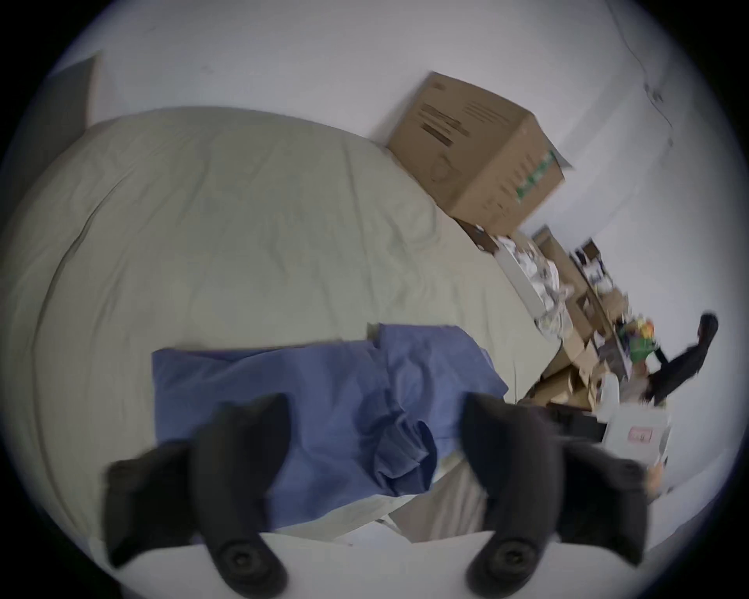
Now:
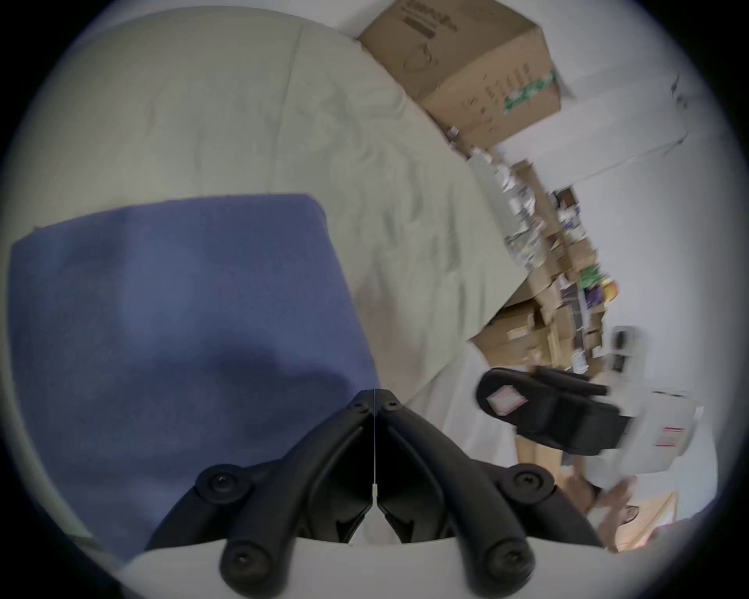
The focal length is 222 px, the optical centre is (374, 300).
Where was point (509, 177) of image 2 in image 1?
[531, 262]
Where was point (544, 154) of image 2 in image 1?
[561, 215]
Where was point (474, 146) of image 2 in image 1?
[497, 236]
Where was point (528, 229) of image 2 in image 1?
[554, 306]
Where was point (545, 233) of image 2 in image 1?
[573, 298]
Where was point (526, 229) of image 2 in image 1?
[551, 306]
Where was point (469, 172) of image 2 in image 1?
[497, 267]
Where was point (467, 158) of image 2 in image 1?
[493, 254]
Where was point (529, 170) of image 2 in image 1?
[550, 239]
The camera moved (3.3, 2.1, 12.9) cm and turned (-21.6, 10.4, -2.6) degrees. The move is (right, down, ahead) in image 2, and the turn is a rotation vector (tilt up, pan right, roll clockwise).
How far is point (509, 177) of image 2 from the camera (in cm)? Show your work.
Match in image 1: (531, 262)
Lens distortion: too large to triangulate
Depth: about 56.8 cm
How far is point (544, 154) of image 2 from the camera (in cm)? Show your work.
Match in image 1: (561, 215)
Lens distortion: too large to triangulate
Depth: about 162.8 cm
